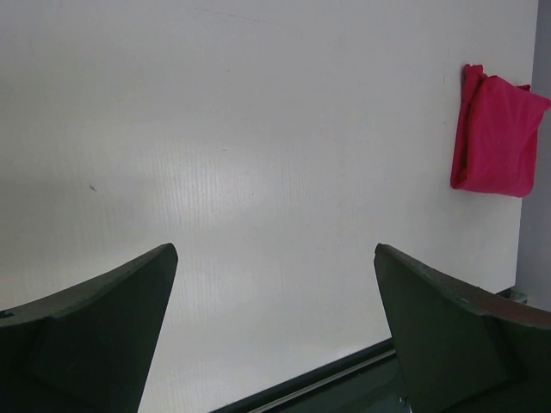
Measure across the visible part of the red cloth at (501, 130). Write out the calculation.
Physical size ~ 19.0 cm
Opposite edges: (495, 192), (507, 82)
Apparent size = sqrt((507 - 495)**2 + (192 - 82)**2) = 111 px
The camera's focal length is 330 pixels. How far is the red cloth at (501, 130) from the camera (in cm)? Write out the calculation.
Distance from the camera = focal length * physical size / apparent size = 330 * 19.0 / 111 = 56.5 cm
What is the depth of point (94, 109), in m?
0.298
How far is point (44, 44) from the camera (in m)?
0.275
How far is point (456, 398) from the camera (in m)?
0.080
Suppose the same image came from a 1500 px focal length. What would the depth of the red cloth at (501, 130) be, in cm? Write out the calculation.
Distance from the camera = focal length * physical size / apparent size = 1500 * 19.0 / 111 = 256.8 cm
